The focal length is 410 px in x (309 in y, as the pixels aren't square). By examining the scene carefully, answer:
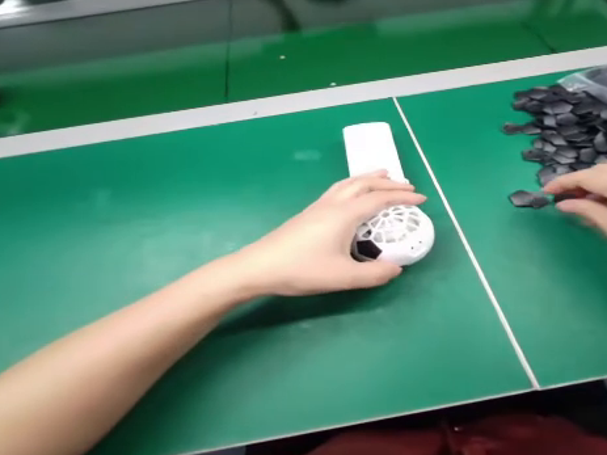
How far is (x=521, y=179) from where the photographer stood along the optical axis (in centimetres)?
33.9

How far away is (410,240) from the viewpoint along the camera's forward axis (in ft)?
0.93

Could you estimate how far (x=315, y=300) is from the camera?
1.074 ft

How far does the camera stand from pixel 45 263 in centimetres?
42.2

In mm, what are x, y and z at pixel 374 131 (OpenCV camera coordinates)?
(66, -117, 362)

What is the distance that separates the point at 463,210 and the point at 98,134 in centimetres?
38.7

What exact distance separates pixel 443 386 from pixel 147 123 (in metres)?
0.41

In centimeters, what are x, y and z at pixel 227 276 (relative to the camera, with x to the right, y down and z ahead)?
(-4.2, 3.5, 25.7)

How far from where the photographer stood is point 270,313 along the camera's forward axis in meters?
0.33

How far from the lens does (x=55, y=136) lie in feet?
1.51

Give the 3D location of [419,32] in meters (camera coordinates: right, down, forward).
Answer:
(0.376, -0.835, 1.155)

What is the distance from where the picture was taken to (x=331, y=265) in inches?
10.20

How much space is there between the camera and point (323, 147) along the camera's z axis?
39.9 cm

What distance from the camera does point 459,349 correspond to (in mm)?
304
